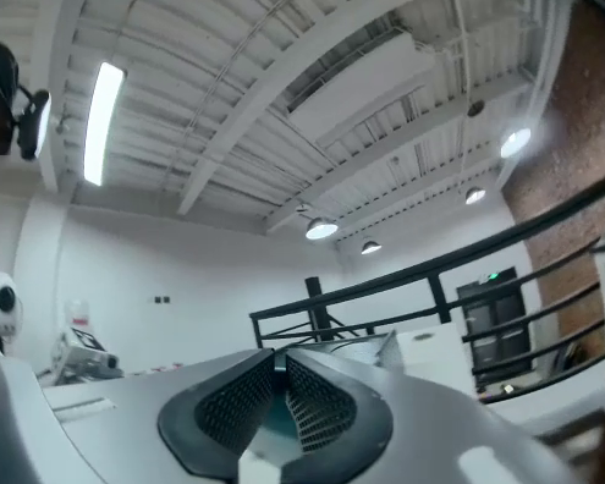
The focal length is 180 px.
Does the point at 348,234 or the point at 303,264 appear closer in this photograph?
the point at 303,264

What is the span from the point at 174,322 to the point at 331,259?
4.780 metres

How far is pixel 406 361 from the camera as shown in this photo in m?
0.339

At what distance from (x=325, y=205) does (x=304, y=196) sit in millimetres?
823

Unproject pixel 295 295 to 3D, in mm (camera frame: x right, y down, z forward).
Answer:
(-152, 1194, 4038)

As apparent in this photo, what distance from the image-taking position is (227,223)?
3.430 meters

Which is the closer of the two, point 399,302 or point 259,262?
point 259,262

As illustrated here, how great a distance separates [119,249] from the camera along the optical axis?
5.956 ft

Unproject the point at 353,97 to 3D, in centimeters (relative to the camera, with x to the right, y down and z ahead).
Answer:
(55.3, -147.7, 164.9)

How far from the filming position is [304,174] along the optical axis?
10.611 ft

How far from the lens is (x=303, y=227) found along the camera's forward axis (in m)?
5.049

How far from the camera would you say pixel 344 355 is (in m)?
0.266

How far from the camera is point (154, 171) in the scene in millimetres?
2080

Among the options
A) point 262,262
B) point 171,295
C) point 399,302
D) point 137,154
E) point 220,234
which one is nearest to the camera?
point 137,154

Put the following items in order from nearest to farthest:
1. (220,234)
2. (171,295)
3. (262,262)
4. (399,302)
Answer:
(171,295) < (220,234) < (262,262) < (399,302)

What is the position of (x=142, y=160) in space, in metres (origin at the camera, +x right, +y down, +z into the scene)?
(-2.068, -1.145, 1.836)

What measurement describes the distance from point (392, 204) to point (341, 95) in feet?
10.760

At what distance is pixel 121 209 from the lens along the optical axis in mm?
1968

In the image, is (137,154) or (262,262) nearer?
(137,154)

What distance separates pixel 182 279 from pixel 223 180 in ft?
5.571

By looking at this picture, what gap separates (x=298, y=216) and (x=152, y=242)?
3.149 meters

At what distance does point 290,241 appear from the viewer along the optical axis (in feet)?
15.204

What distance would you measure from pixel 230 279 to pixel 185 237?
41.19 inches
